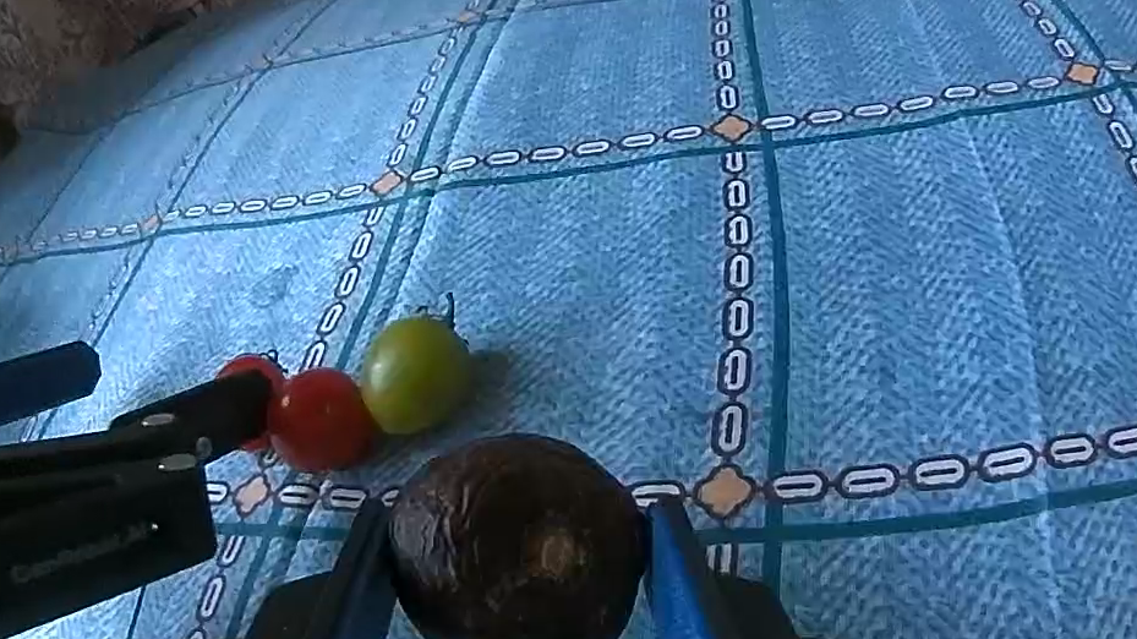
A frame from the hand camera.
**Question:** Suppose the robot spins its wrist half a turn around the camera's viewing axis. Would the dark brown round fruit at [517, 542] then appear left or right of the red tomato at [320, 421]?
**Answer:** Left.

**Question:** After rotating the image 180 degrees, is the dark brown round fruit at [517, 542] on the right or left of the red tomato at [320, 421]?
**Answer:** Left.

